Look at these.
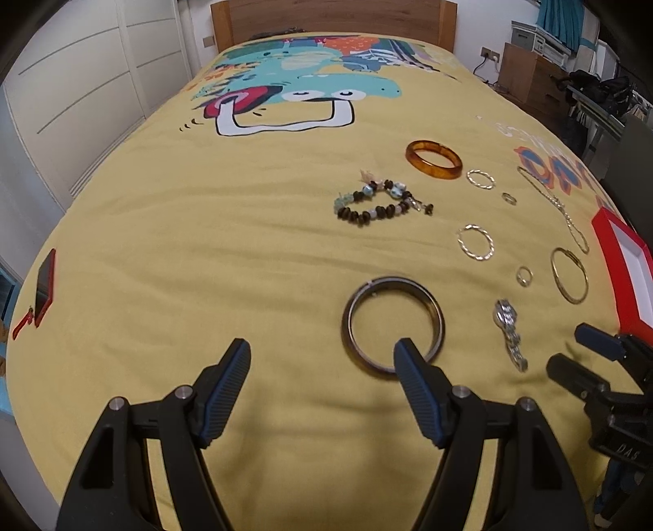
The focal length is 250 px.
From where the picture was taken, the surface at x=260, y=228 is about 8.8 inches away.
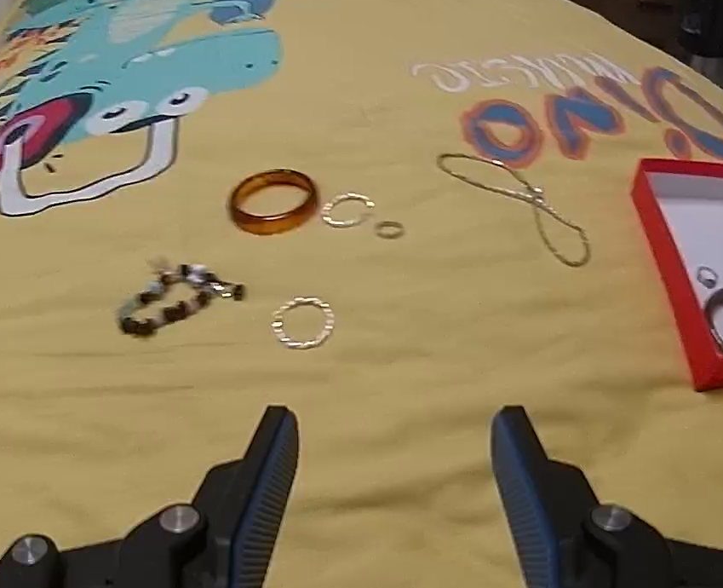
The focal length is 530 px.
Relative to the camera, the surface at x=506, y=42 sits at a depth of 26.5 inches.
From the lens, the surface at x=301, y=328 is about 13.6 inches away.
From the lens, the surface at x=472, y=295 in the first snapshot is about 7.0 inches away.
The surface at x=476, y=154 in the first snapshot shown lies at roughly 11.1 inches from the camera.
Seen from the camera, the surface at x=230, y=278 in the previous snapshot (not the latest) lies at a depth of 7.8 inches.
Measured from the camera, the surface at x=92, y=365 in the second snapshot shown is 13.2 inches away.
